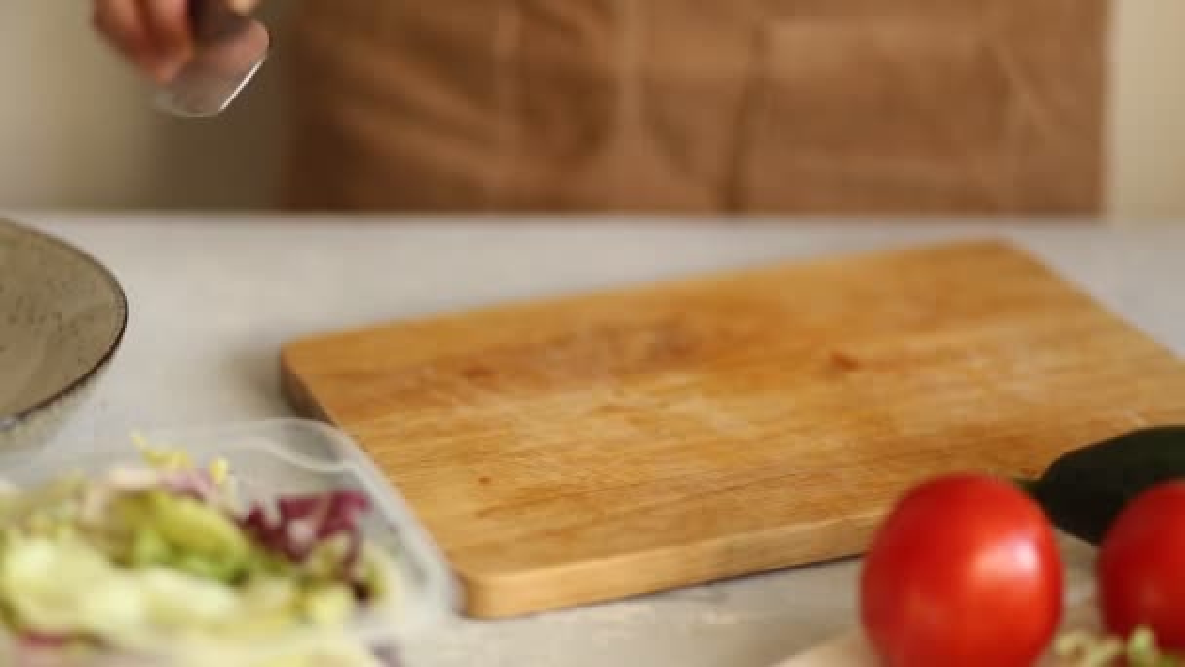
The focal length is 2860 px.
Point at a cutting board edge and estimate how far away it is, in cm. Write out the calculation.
Pixel: (661, 287)
Opposite edges: (287, 346), (1024, 246)
Size in the image = sqrt((1024 - 287)^2 + (346 - 246)^2) = 744 px
True size: about 33.0 cm
Depth = focal length * true size / size in the image = 2860 * 33.0 / 744 = 126.9 cm
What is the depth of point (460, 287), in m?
1.246
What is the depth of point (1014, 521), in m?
0.897
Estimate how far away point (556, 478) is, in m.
1.034
